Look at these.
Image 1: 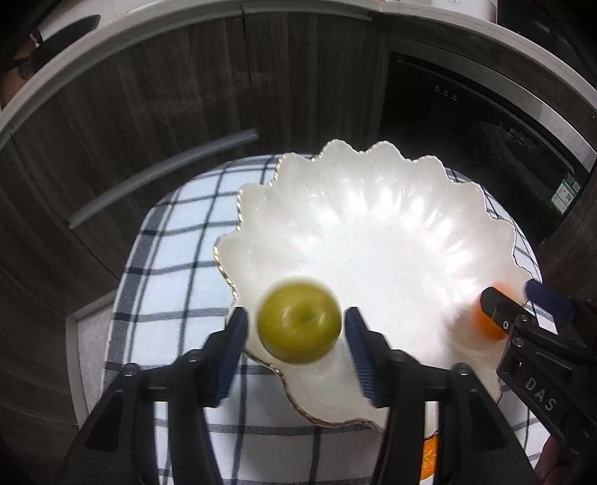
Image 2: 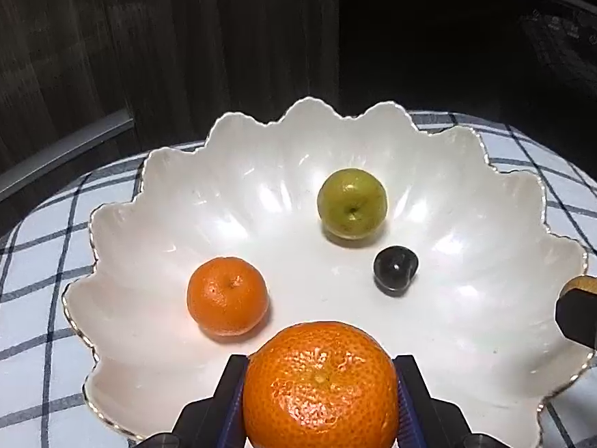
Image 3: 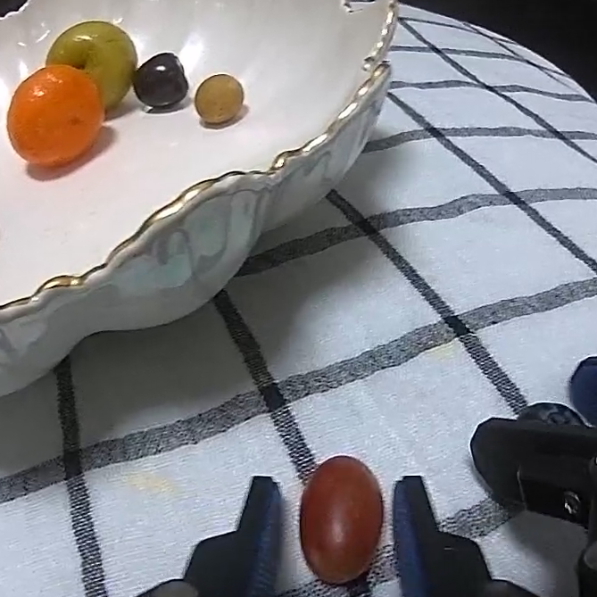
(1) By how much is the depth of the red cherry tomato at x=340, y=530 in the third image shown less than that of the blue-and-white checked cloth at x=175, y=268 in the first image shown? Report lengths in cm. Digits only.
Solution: 11
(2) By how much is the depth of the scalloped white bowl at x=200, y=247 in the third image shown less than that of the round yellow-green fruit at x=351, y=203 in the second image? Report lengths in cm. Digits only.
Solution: 16
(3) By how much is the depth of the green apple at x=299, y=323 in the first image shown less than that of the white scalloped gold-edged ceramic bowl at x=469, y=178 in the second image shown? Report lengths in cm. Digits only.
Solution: 18
